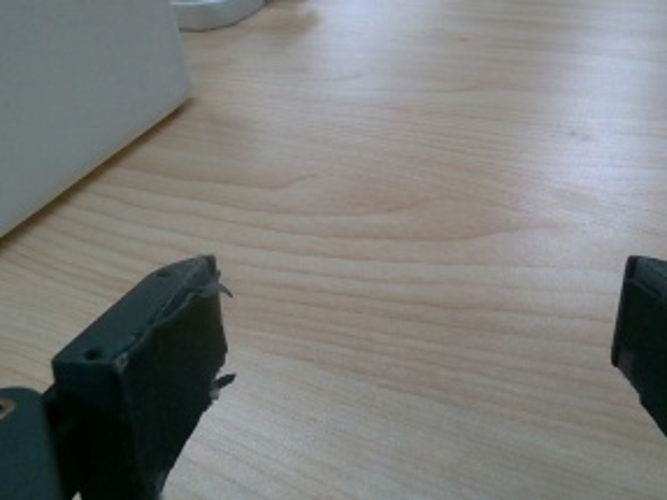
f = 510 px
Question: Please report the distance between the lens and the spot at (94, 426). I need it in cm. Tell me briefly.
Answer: In camera coordinates, the spot at (94, 426) has a depth of 6.8 centimeters.

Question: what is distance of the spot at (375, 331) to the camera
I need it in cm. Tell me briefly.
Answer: From where the picture was taken, the spot at (375, 331) is about 15.7 centimeters away.

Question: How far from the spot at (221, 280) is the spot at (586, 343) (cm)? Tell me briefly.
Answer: The spot at (586, 343) and the spot at (221, 280) sit about 12.2 centimeters from each other.

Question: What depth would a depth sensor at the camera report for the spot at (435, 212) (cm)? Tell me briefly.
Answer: The spot at (435, 212) has a depth from the camera of 19.6 centimeters.

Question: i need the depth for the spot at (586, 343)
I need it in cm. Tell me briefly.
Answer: The spot at (586, 343) lies at roughly 14.4 centimeters from the camera.

